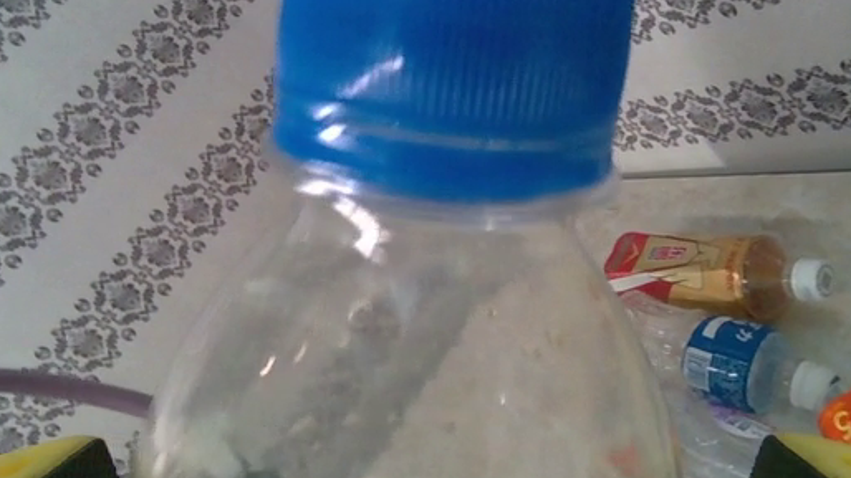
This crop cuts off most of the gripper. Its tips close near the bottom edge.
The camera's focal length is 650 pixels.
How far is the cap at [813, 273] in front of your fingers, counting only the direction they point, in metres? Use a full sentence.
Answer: Projected onto the approach axis, the distance from the fingertips to the cap at [813, 273] comes to 0.319 metres.
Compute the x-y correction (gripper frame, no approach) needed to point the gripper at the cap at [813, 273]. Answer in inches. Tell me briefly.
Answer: Move the gripper 10.5 inches right and 6.1 inches down.
